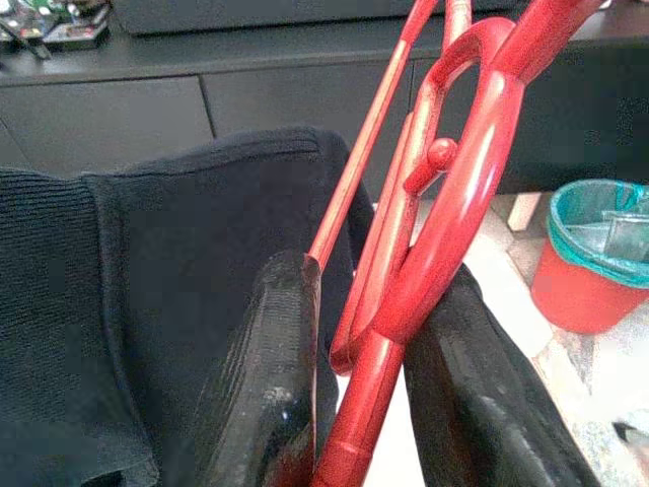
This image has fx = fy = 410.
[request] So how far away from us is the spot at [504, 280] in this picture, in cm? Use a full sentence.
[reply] The spot at [504, 280] has a depth from the camera of 101.8 cm.
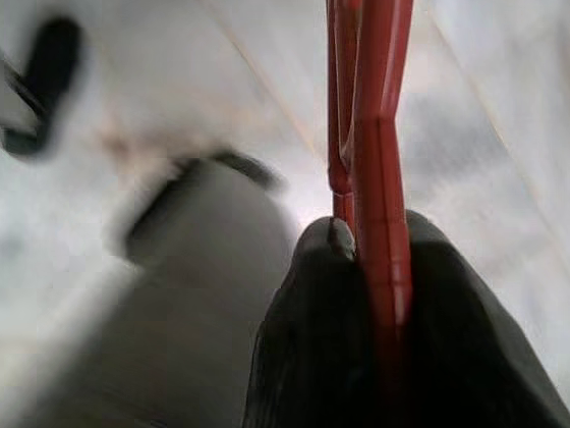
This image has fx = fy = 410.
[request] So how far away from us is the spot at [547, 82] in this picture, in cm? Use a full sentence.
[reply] The spot at [547, 82] has a depth from the camera of 61.5 cm.
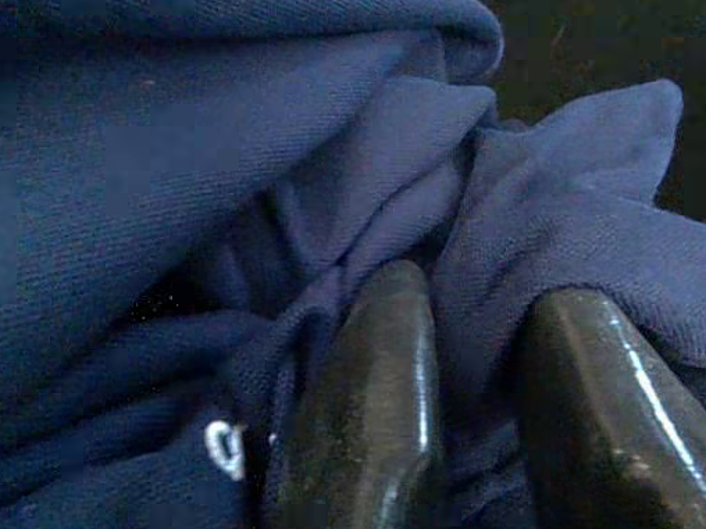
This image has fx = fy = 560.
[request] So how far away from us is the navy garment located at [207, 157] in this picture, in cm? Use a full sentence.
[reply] The navy garment located at [207, 157] has a depth from the camera of 7.8 cm.
